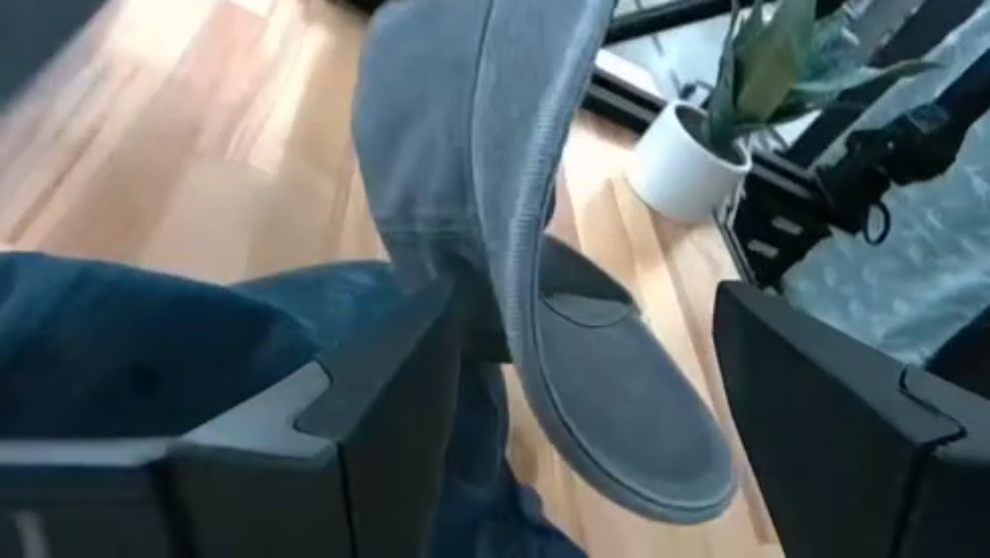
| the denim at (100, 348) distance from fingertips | 0.186 metres |
